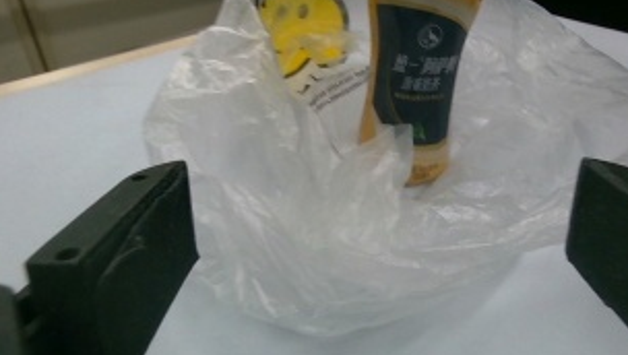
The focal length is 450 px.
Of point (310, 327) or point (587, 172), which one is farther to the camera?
point (310, 327)

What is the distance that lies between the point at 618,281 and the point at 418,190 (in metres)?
0.189

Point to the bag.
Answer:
[312, 236]

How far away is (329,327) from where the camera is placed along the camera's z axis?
19.3 cm

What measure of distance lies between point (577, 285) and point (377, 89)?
14.6 cm

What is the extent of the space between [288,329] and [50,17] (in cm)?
154.5

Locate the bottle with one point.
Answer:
(422, 50)

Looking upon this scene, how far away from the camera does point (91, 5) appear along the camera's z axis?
4.815ft

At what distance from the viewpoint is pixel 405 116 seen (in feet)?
0.832

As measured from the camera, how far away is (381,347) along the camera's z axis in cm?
19.5

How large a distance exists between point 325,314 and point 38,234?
0.167 metres

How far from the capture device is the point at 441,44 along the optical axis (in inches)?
8.86

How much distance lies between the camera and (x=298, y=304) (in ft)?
0.625

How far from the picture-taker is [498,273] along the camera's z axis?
22.6 cm

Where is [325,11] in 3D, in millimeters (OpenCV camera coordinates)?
(9, -132, 350)

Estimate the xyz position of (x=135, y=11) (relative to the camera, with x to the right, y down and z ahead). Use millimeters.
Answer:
(-633, -591, 1590)

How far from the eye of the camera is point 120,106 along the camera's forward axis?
0.364 metres
